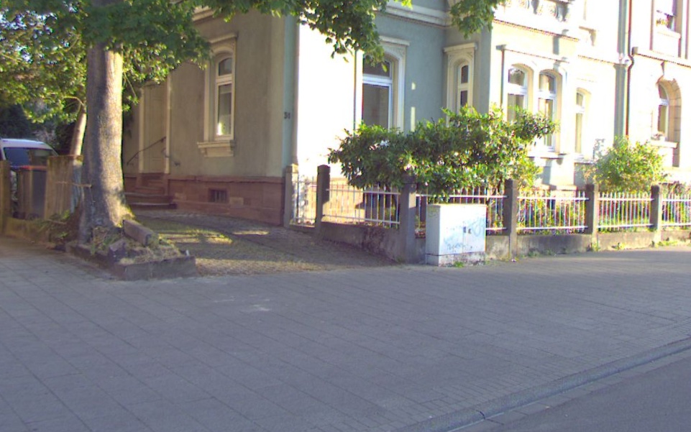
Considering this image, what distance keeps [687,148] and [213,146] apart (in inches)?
658

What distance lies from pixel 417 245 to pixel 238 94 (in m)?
6.22

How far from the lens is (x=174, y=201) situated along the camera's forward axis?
58.8 ft

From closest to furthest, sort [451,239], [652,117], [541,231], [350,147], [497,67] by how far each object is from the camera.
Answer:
[451,239] < [350,147] < [541,231] < [497,67] < [652,117]

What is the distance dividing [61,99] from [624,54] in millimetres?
16620

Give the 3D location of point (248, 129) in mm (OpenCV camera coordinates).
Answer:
(-2110, -1825, 15397)

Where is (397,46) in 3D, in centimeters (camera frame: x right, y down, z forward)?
(118, -369, 1601)

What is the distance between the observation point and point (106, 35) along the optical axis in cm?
903

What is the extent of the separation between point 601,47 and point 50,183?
15914mm

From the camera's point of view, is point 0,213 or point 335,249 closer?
point 335,249

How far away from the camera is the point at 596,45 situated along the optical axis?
2081 centimetres

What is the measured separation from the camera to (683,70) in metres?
24.0

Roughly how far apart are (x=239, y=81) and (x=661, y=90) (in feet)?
50.5

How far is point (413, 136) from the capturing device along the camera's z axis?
1175cm

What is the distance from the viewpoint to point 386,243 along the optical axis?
39.1ft

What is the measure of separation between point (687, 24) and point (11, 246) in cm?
2223

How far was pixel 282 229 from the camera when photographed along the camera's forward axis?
13609mm

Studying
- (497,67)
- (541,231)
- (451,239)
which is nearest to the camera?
(451,239)

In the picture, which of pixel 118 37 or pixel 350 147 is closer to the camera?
pixel 118 37

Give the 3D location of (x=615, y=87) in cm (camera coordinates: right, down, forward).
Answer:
(811, -374, 2152)

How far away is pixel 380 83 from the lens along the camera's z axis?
1614 centimetres

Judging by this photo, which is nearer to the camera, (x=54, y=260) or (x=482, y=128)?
(x=54, y=260)

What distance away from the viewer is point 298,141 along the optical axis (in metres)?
14.2
